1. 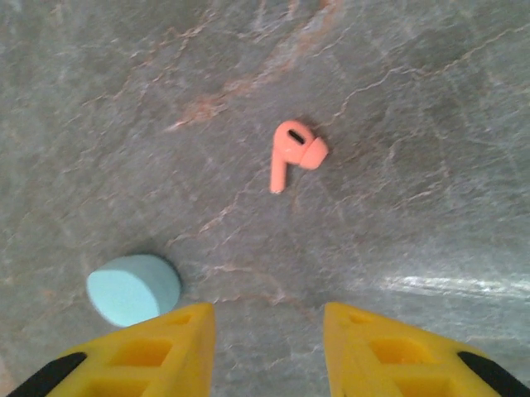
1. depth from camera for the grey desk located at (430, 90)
10.9 cm.
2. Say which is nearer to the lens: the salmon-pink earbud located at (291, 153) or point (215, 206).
The salmon-pink earbud located at (291, 153).
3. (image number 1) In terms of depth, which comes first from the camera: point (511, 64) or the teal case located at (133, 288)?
Point (511, 64).
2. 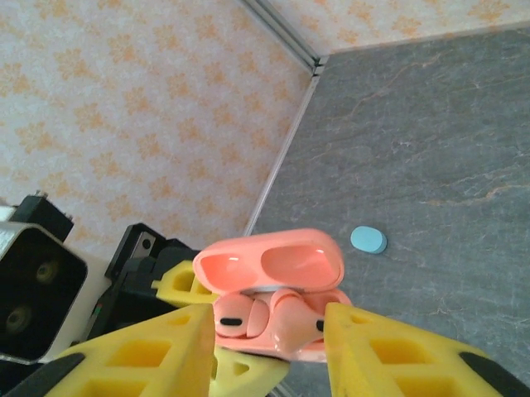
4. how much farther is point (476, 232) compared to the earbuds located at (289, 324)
34.7 cm.
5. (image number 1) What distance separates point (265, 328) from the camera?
18.2 cm.
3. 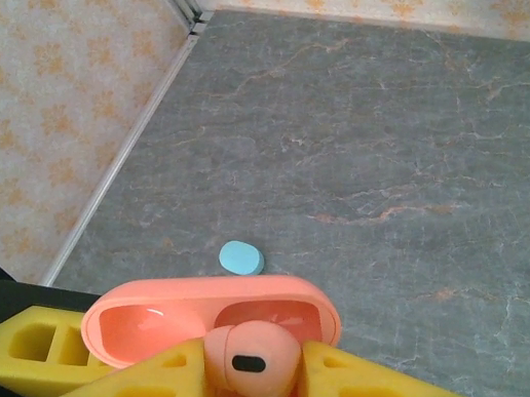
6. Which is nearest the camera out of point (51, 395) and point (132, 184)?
Point (51, 395).
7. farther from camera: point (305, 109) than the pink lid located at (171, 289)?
Yes.
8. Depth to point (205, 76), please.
70.9 cm.
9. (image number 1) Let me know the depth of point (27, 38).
18.0 cm.
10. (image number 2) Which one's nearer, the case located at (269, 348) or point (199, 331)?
Point (199, 331).
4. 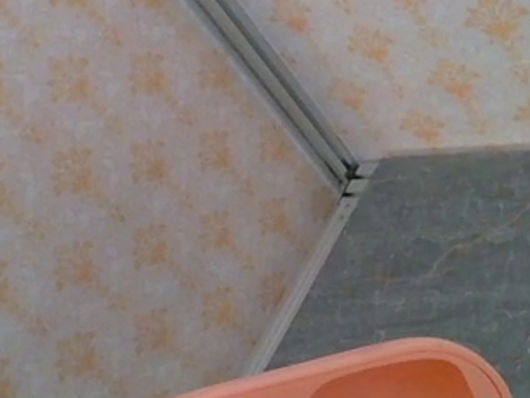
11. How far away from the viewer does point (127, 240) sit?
73.1 cm.
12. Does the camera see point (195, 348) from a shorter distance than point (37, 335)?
No.
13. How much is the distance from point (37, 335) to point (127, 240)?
14.0 cm.
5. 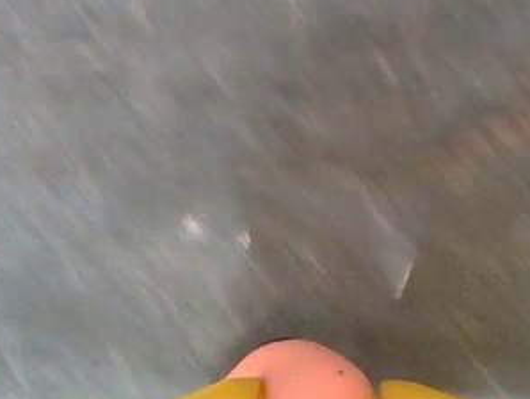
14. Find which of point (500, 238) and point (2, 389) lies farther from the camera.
Point (2, 389).
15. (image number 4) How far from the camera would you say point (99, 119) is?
70.7 cm.
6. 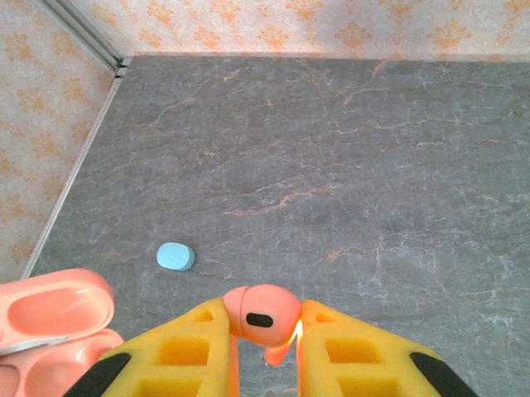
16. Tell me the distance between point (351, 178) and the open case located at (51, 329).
43.7 cm.
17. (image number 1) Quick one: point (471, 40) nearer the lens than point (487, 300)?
Yes.
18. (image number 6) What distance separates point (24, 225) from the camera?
67.3 cm.
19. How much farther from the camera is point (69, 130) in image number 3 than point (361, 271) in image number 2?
13.8 cm.
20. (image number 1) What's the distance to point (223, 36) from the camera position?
13.3 cm.
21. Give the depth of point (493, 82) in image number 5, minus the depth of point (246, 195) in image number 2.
-79.3 cm.
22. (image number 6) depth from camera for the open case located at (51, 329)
10.1 cm.
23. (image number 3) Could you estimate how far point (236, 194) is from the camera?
58.7 cm.
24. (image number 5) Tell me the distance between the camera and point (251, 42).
8.1 cm.
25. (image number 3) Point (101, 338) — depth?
9.5 cm.
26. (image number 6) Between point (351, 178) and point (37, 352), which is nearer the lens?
Point (37, 352).
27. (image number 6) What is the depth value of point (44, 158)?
68.7 cm.
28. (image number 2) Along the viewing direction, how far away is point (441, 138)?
53.9 cm.
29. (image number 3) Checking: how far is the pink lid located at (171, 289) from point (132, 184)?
61.8 cm.
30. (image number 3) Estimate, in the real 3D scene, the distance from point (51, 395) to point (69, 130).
67.9 cm.
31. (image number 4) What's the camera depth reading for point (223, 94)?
81.9 cm.
